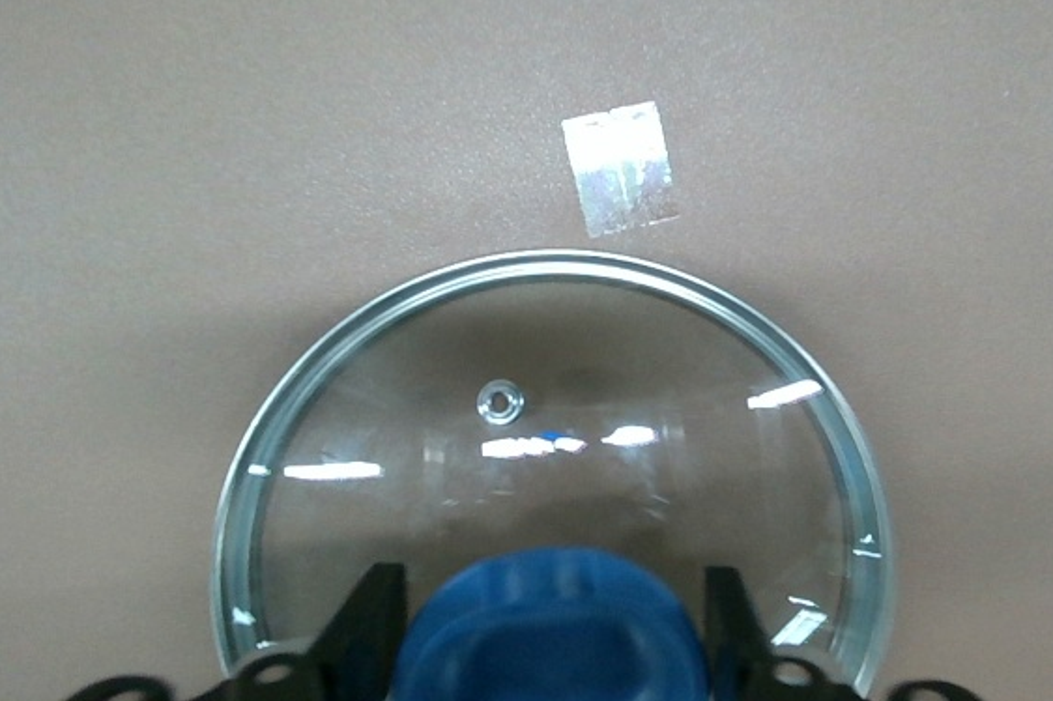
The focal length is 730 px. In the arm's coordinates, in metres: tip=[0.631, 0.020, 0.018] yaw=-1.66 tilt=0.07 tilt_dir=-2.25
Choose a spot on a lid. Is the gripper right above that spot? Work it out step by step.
Lid: pixel (526, 399)
Spot straight below the gripper: (555, 596)
Offset right in the image: about -0.006 m
Offset up in the image: about 0.041 m
Image right, in the arm's axes = (cos(yaw), sin(yaw)) = (cos(-1.66), sin(-1.66)) = (-0.089, -0.996)
Image up, in the arm's axes = (-sin(yaw), cos(yaw)) = (0.996, -0.089)
Move = offset right * image right + offset up * image up = -0.006 * (-0.089, -0.996) + 0.041 * (0.996, -0.089) = (0.041, 0.002) m
Target = tip + move = (0.631, 0.020) + (0.041, 0.002) = (0.672, 0.022) m
Distance to move = sqrt(0.041^2 + 0.002^2) = 0.041 m
Lined up (within 0.02 m)? 0.041 >= 0.02, so no
